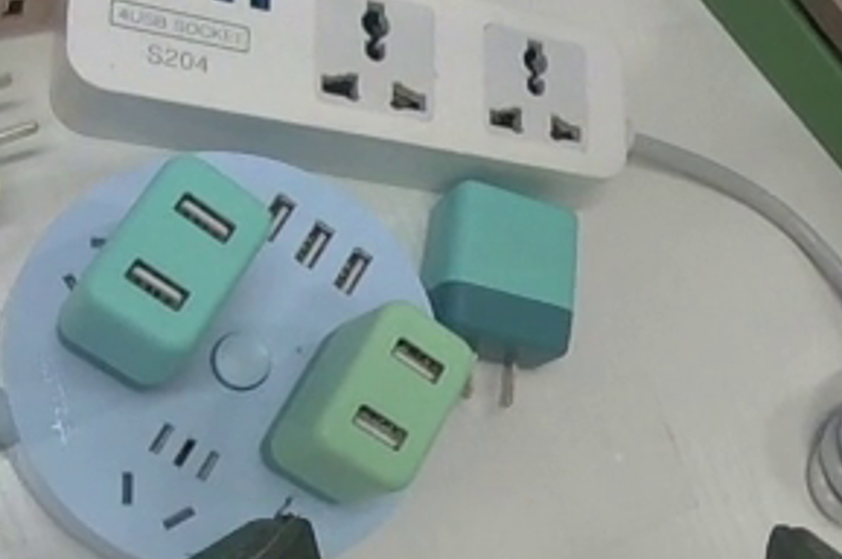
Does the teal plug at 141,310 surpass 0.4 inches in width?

Yes

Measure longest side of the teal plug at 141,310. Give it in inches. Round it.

2 inches

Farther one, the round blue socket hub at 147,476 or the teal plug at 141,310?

The round blue socket hub

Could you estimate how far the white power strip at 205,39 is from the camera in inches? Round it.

11 inches

